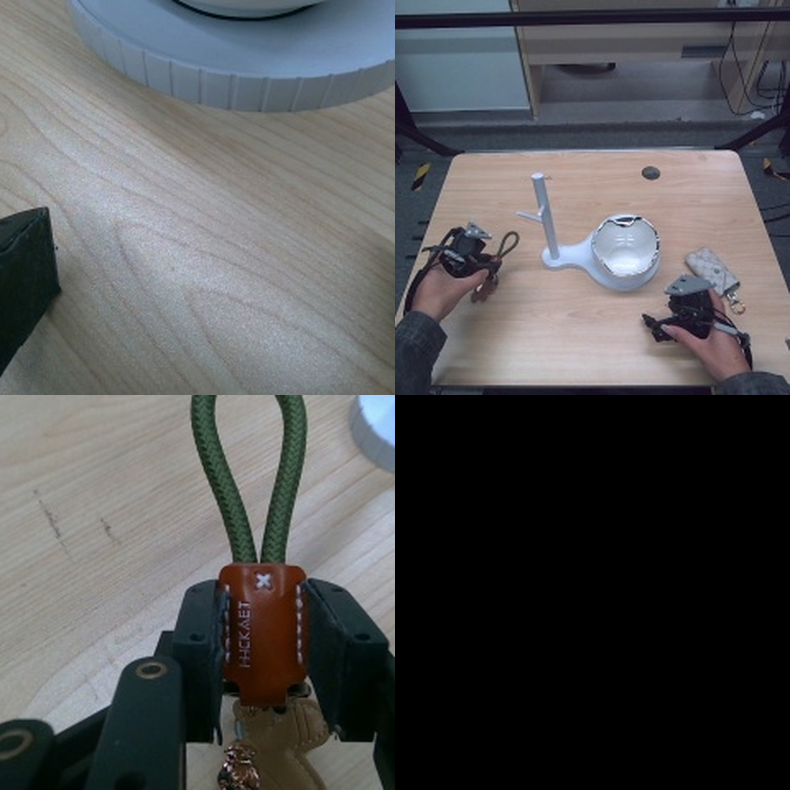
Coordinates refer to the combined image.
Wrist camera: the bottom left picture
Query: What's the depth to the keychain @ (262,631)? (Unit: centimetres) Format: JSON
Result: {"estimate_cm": 8.8}
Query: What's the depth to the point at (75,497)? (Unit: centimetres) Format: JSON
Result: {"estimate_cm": 17.7}
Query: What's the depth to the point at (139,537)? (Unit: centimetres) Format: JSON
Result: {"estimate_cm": 16.8}
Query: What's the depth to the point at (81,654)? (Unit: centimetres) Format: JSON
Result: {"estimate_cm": 15.9}
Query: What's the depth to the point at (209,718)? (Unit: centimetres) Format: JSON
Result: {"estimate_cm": 7.7}
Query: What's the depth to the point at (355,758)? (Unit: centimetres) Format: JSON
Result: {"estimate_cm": 13.4}
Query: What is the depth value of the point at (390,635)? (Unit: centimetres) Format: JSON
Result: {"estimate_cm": 14.4}
